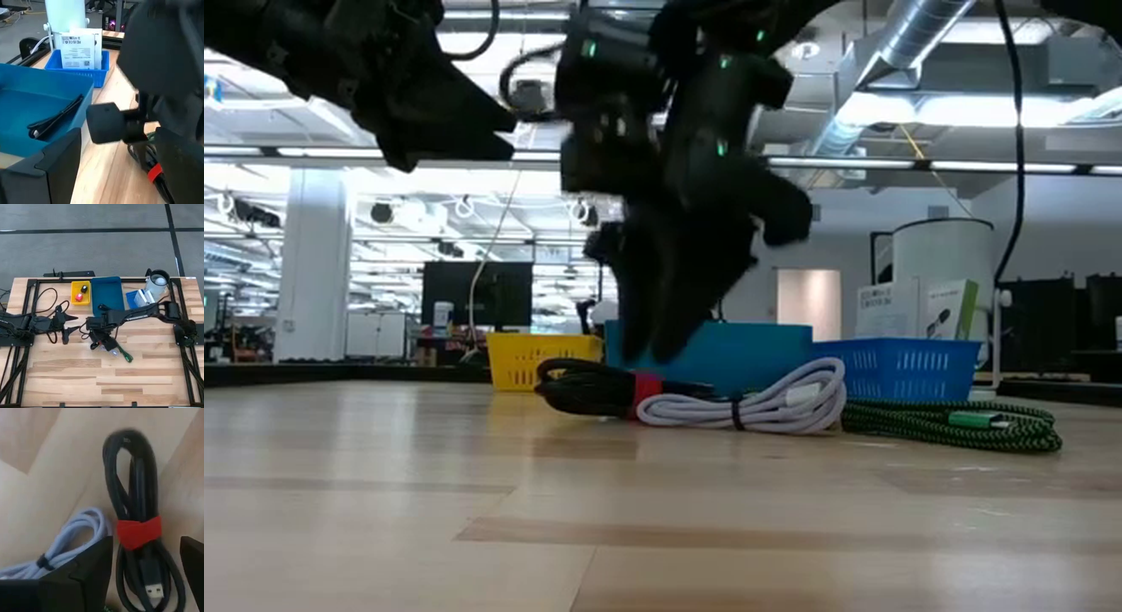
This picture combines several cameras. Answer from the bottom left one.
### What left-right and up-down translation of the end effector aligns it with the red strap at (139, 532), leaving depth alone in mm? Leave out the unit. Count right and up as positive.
[-4, +2]

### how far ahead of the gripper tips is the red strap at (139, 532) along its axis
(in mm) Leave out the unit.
9

